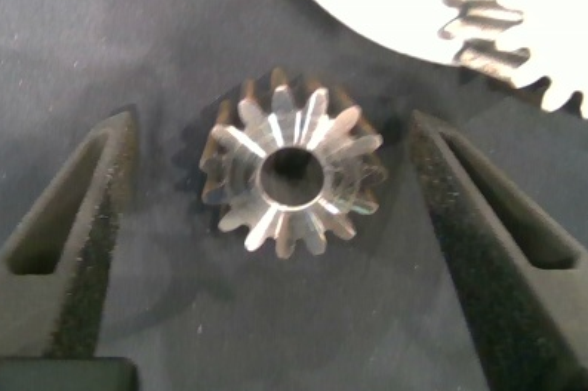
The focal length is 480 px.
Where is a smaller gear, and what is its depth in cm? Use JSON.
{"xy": [296, 193], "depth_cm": 11.7}
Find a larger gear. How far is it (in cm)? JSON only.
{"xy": [572, 2], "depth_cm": 8.6}
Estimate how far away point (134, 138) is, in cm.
12.4
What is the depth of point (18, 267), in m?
0.078
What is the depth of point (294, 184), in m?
0.118
